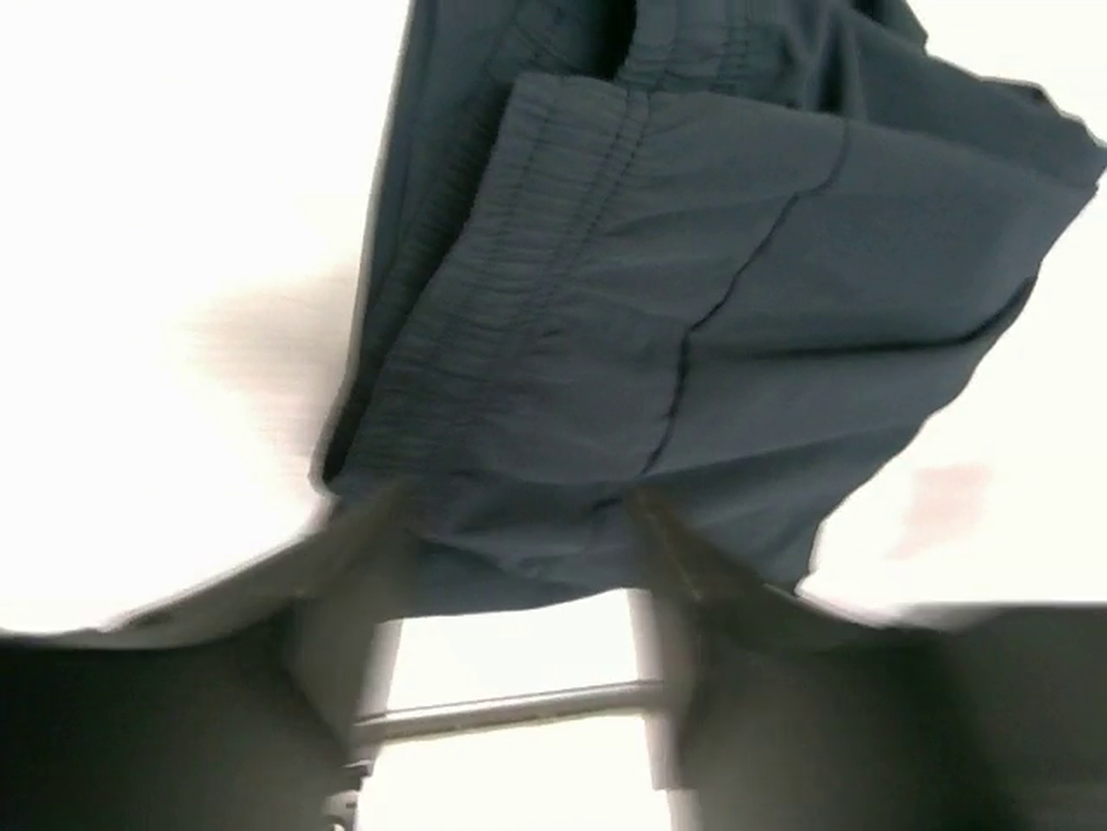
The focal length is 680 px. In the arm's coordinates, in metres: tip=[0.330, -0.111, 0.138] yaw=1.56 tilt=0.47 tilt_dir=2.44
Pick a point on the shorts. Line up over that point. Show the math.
Shorts: at (727, 260)
Where the gripper would land: (439, 335)
Error right in the picture ≈ 0.097 m
Error up in the picture ≈ 0.021 m
Picture right, in the arm's axes = (cos(yaw), sin(yaw)) = (cos(1.56), sin(1.56)) = (0.011, 1.000)
Picture up, in the arm's axes = (-sin(yaw), cos(yaw)) = (-1.000, 0.011)
Move = error right · picture right + error up · picture up = 0.097 · (0.011, 1.000) + 0.021 · (-1.000, 0.011) = (-0.020, 0.097) m
Target = tip + move = (0.330, -0.111) + (-0.020, 0.097) = (0.310, -0.014) m
Length of the move = √((-0.020)² + 0.097²) = 0.099 m
Lined up to begin with (within 0.02 m)? 0.099 ≥ 0.02, so no
